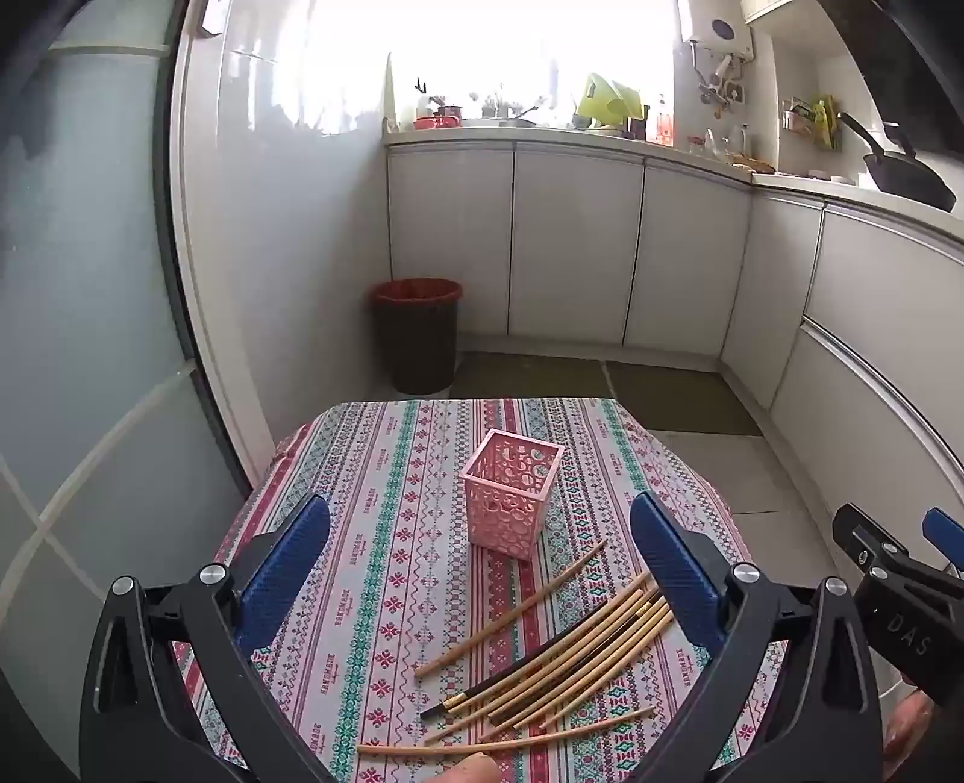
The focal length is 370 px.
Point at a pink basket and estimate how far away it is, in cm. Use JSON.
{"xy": [510, 474], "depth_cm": 38.0}
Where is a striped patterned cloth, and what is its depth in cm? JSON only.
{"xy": [396, 588], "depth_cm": 31.4}
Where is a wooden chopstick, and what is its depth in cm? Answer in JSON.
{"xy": [510, 615], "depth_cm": 28.9}
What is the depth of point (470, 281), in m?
1.173
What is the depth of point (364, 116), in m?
0.771
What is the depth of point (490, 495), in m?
0.314
